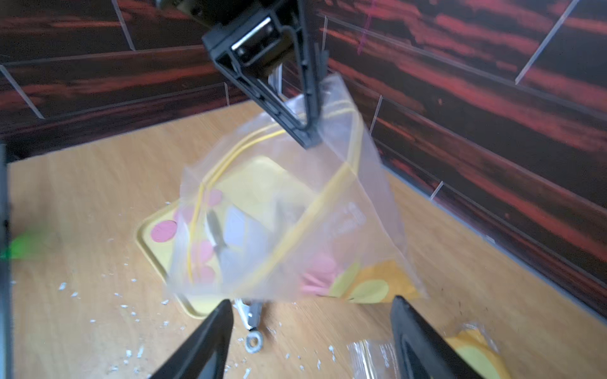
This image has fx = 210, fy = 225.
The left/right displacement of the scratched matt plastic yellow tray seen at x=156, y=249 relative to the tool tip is 0.26 m left.
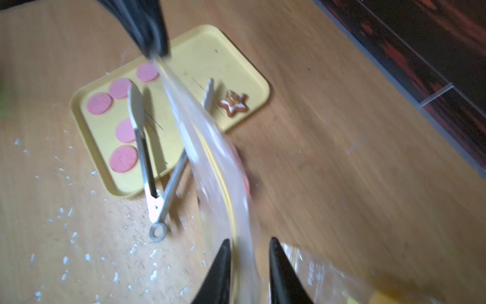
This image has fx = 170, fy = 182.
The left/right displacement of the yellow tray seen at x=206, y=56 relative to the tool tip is 0.08 m left.
